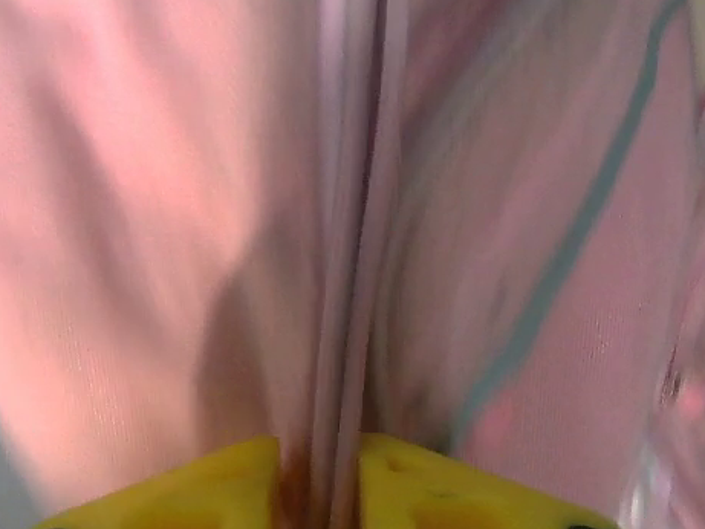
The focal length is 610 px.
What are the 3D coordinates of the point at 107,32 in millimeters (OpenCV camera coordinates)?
(-49, -46, 115)

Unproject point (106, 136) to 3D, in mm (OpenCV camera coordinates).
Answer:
(-49, -25, 116)

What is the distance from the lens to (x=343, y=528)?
85mm

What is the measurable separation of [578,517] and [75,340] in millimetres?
91

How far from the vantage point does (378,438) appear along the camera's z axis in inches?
3.45

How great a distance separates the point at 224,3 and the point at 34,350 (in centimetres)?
7.6

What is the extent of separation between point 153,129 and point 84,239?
25mm

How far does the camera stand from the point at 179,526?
70 millimetres

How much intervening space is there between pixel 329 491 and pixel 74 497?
0.187 feet

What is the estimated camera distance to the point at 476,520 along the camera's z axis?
2.89 inches

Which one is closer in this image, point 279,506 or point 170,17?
point 279,506

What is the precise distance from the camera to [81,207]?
115 millimetres

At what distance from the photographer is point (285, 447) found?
0.092 m

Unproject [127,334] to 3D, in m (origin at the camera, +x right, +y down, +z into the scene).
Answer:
(-0.043, 0.013, 0.113)

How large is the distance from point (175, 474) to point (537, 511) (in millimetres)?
43

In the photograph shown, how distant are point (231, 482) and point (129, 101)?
0.077 m

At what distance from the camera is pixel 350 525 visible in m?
0.086

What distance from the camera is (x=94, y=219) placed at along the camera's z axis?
115 mm

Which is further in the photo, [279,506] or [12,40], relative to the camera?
[12,40]

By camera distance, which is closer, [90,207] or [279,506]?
[279,506]

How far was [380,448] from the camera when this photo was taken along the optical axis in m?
0.084
